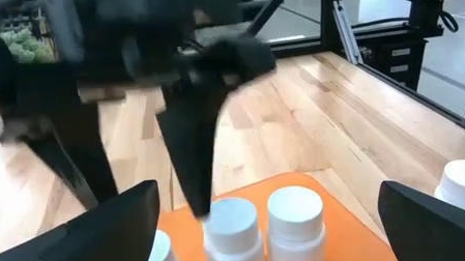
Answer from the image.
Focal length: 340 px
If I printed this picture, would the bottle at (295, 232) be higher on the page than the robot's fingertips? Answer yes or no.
no
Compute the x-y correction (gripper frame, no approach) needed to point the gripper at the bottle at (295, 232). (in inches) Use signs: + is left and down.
(-1.0, 2.9)
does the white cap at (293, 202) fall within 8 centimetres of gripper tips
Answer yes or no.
no
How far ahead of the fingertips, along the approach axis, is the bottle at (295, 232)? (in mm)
81
